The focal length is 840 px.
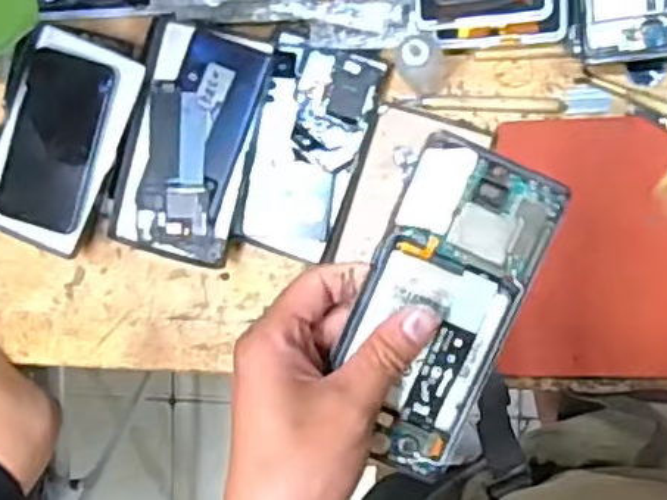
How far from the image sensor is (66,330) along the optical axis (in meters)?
0.759

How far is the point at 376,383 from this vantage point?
14.79 inches

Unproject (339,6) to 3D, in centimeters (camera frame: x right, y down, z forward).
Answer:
(0.5, -18.4, 63.8)

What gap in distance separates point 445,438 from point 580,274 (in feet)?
1.037

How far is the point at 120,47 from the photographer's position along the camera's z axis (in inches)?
28.60

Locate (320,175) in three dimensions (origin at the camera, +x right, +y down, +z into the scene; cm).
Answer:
(-1.1, -6.1, 69.0)

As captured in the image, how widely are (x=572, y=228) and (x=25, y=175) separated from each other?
1.536 ft

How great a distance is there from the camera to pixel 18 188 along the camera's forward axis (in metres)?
0.740

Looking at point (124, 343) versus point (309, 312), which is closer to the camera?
point (309, 312)

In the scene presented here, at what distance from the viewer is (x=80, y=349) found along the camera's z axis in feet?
2.495

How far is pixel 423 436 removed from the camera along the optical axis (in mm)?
405

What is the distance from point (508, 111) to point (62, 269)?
0.416 m

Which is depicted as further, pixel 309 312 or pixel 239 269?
pixel 239 269

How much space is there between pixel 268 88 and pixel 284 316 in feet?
1.134

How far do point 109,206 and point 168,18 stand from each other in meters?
0.165

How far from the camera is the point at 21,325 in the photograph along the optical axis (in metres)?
0.768

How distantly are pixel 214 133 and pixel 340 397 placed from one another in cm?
38.1

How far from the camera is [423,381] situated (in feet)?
1.316

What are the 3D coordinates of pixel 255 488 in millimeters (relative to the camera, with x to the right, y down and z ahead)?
(-34, 103, 364)

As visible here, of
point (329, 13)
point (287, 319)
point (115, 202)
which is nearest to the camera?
point (287, 319)

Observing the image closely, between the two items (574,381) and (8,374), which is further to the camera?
(8,374)

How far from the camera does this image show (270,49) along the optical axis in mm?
695

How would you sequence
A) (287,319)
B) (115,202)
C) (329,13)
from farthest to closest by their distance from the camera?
(115,202) → (329,13) → (287,319)
